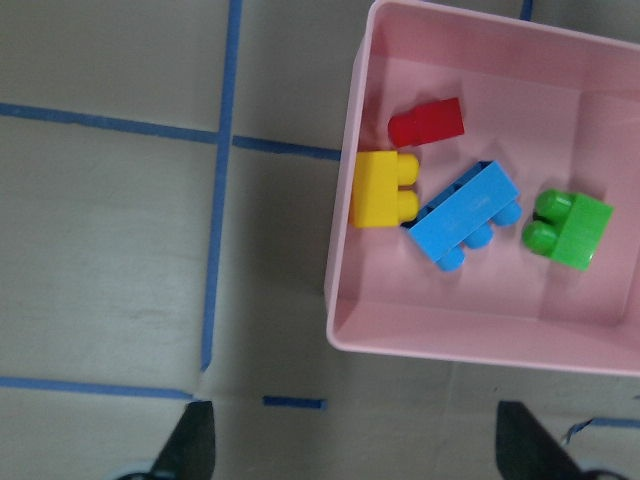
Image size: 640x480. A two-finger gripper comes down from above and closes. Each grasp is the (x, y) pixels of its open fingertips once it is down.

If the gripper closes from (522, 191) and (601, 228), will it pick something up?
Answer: Yes

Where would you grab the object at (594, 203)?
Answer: [[534, 261], [574, 188]]

